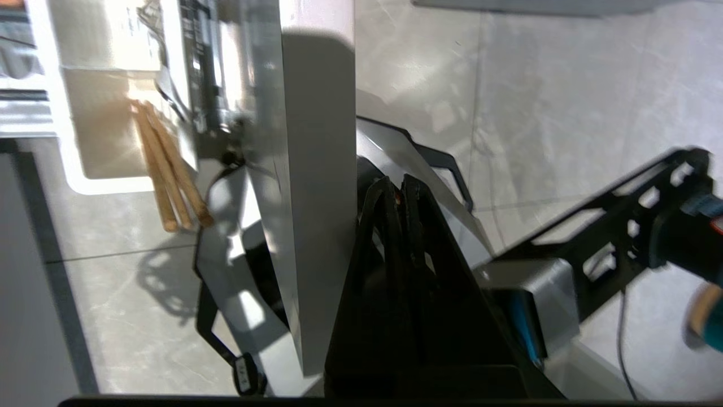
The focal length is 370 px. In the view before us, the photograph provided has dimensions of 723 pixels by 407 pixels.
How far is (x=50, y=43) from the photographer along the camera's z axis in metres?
0.235

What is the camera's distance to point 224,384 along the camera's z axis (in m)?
1.063

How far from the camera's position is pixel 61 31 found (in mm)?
245
